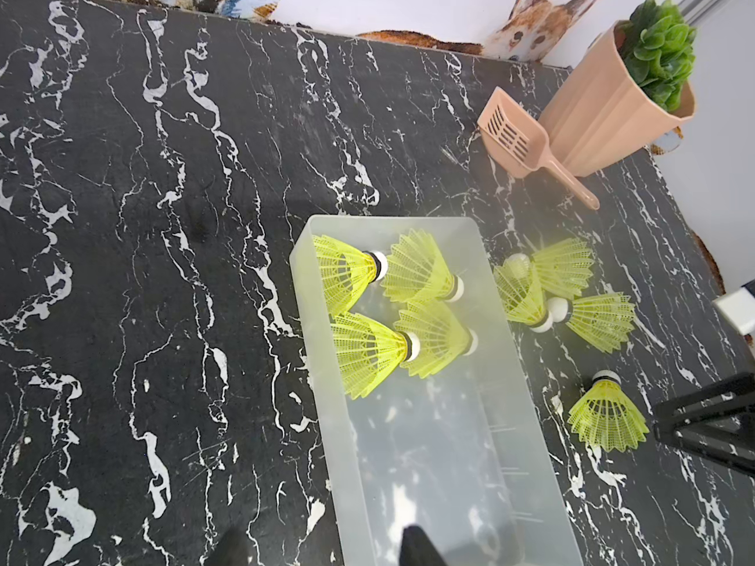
Measuring the pinched shuttlecock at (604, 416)'s sideways offset from the gripper along the camera's right-to-left axis, is it negative or positive?
negative
If this image were rotated 180 degrees, which side of the pinched shuttlecock would the gripper be on, left or right?
right
